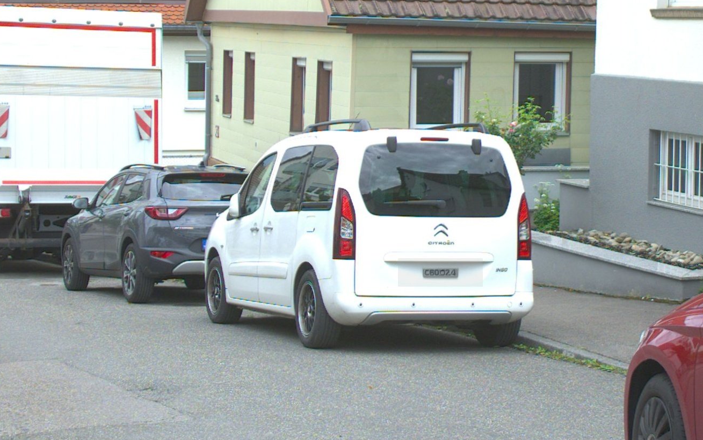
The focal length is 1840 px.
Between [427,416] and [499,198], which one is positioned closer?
[427,416]

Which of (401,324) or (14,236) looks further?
(14,236)

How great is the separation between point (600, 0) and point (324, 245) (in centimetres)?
1223

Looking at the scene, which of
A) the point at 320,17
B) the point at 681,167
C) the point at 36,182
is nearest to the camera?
the point at 681,167

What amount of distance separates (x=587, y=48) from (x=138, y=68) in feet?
20.5

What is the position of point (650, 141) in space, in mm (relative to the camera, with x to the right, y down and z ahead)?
(3434, -893, 21093)

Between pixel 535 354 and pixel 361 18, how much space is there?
34.0ft

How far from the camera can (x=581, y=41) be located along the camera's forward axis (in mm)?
25474

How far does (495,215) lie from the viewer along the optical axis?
564 inches

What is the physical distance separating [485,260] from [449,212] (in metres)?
0.48

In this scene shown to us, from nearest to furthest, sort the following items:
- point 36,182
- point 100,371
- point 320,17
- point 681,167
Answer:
1. point 100,371
2. point 681,167
3. point 36,182
4. point 320,17

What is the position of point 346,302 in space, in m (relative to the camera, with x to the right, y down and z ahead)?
(-0.04, 0.63, 14.17)

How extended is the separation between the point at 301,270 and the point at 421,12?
404 inches

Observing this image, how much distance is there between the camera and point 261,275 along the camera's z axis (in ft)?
52.9

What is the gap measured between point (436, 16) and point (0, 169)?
616 cm

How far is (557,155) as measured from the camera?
71.5 ft

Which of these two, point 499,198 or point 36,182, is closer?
point 499,198

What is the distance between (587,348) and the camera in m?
14.6

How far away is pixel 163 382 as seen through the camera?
12.8 m

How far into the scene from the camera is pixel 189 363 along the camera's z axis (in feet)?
45.4

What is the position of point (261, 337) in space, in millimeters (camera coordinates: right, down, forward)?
(-780, 1012, 16055)

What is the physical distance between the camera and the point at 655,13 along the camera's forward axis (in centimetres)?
2102

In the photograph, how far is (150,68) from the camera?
25.1 meters
